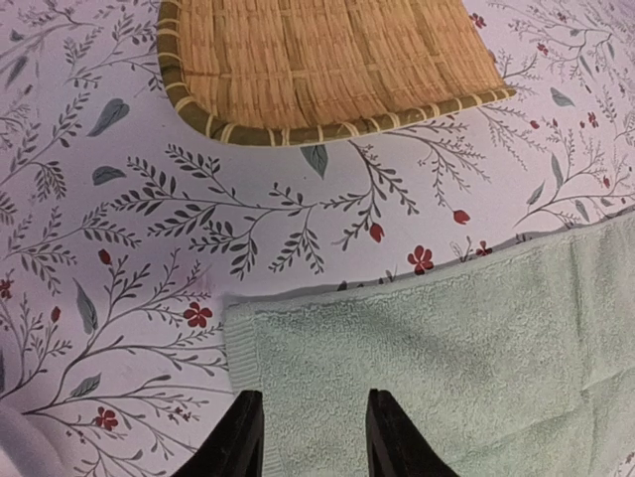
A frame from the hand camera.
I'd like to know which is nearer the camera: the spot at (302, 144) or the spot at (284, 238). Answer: the spot at (302, 144)
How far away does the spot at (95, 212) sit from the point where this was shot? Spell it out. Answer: seventeen centimetres
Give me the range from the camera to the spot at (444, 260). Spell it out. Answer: nineteen centimetres
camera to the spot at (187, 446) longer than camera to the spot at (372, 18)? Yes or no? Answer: no
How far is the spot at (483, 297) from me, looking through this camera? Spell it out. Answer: nineteen centimetres
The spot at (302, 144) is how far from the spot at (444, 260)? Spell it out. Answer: eleven centimetres
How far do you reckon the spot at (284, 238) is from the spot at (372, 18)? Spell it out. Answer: sixteen centimetres
